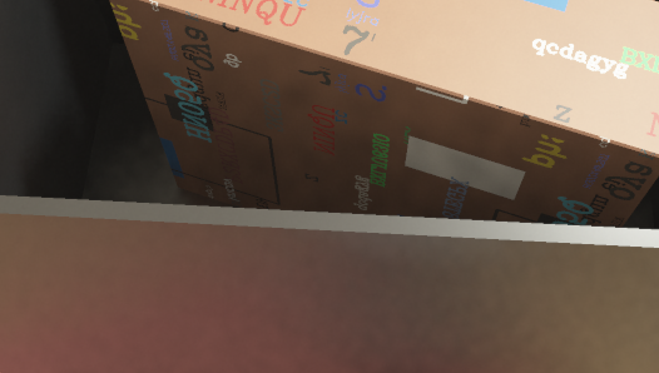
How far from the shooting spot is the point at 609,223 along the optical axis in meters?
0.34

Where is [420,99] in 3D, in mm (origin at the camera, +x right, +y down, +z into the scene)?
(31, -30, 315)

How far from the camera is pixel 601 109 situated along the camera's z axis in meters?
0.30

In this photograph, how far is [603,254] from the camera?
230 mm

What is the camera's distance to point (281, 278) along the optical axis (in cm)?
26.1

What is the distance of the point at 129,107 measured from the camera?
0.49m

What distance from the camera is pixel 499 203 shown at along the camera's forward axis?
36.2 centimetres

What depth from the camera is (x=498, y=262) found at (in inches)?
9.42

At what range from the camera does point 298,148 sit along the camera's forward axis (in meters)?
0.38

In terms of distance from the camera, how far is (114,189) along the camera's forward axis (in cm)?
47.2

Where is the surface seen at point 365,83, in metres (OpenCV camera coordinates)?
(0.012, -0.036, 0.318)
